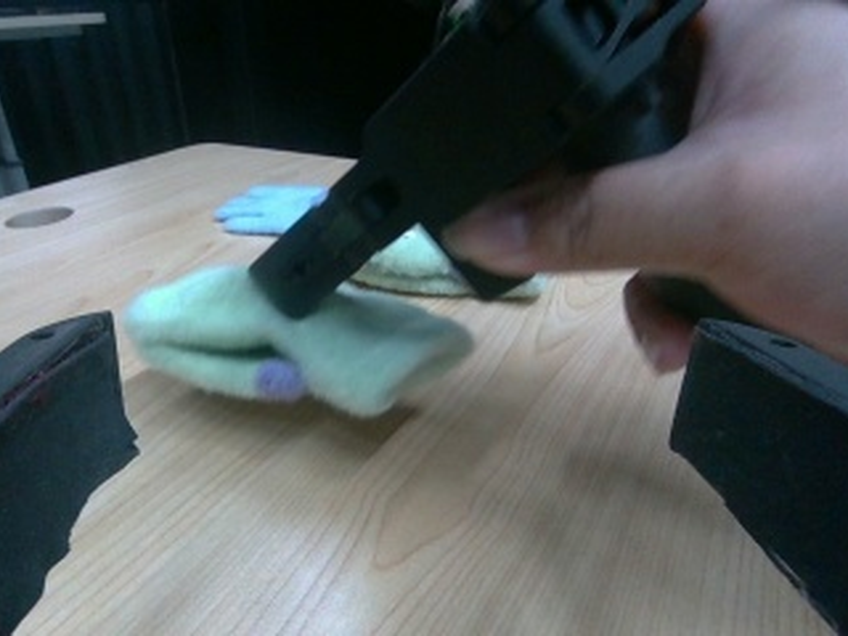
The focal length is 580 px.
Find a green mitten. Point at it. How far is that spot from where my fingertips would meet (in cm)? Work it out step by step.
Where the fingertips would meet: at (393, 356), depth ≈ 11.4 cm
Green mitten: at (367, 351), depth ≈ 17.9 cm
Ahead = object depth - fingertip depth = 17.9 - 11.4 = 6.5 cm
Right of the fingertips ≈ -0.3 cm
Down from the fingertips ≈ 0.3 cm
Straight-line distance = √(ahead² + right² + down²) = √(6.5² + (-0.3)² + 0.3²) = 6.5 cm
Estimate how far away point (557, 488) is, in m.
0.178
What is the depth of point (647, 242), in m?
0.113
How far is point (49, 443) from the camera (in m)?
0.077
